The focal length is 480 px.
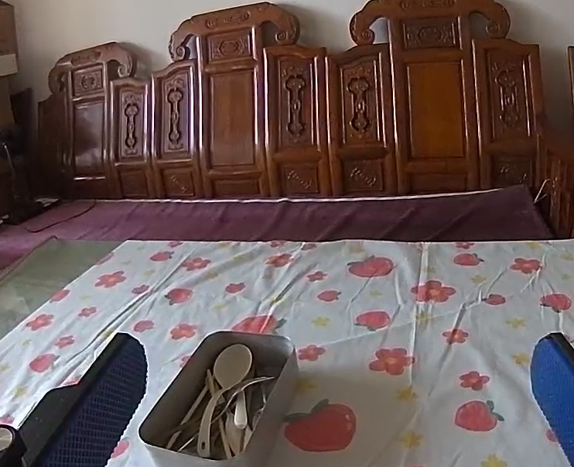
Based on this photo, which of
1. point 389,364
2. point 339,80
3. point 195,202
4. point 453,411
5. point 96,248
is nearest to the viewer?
point 453,411

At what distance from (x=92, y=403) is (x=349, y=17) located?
1607mm

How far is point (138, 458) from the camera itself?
47.8cm

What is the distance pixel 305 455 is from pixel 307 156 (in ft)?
4.039

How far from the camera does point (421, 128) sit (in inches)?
56.80

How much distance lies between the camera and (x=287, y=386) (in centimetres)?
53.1

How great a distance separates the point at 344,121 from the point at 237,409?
1.192 meters

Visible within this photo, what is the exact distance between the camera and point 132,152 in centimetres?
184.1

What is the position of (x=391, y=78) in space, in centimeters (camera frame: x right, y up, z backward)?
(33.1, 49.6, -144.7)

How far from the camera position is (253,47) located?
158.6cm

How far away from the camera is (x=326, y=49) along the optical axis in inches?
59.65

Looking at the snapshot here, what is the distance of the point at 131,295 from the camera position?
852mm

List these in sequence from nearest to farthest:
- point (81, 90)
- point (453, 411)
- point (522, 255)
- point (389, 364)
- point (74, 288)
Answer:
1. point (453, 411)
2. point (389, 364)
3. point (522, 255)
4. point (74, 288)
5. point (81, 90)

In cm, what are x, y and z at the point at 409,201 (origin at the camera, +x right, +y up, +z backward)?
(36.5, 9.4, -139.0)

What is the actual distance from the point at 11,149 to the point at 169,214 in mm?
857

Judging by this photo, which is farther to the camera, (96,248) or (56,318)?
(96,248)

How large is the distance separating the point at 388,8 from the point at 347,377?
1.245m

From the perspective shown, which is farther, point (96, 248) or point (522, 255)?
point (96, 248)

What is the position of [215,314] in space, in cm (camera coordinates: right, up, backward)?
(-11.5, -13.0, -75.1)

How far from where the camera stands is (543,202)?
1.215 m

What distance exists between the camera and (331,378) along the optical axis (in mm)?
575

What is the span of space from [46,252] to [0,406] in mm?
615

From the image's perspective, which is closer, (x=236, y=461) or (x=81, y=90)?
(x=236, y=461)
